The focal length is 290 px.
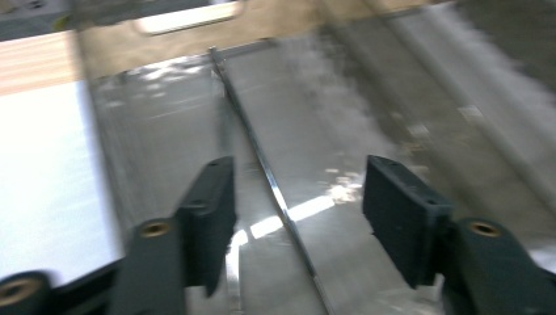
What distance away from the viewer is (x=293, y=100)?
0.246m

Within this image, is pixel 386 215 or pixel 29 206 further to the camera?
pixel 29 206

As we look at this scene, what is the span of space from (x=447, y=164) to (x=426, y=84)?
2.63 inches

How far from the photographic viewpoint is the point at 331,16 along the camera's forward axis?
0.839 feet

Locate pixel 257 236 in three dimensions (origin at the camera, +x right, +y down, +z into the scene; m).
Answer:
(-0.013, 0.052, 0.188)

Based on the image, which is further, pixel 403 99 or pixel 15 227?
pixel 403 99

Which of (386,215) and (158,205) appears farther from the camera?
(158,205)

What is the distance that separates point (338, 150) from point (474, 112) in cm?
14.3

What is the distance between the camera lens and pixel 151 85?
0.788 feet

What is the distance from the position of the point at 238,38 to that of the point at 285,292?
21.9 centimetres

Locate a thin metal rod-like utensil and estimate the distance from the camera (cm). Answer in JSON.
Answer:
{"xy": [262, 166], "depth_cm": 21.3}

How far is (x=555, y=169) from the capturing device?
0.786 feet

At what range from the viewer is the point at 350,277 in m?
0.182

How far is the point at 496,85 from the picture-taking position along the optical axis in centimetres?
28.3

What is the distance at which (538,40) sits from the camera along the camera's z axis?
9.54 inches

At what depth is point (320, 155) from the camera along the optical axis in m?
0.223

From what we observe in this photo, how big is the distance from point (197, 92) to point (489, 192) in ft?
0.822

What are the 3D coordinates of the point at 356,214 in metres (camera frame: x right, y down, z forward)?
(0.056, 0.041, 0.203)
